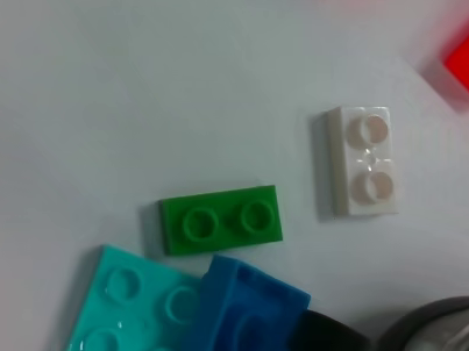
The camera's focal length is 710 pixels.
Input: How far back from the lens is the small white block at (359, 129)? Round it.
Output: 20cm.
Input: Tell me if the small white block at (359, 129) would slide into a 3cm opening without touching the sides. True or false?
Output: True.
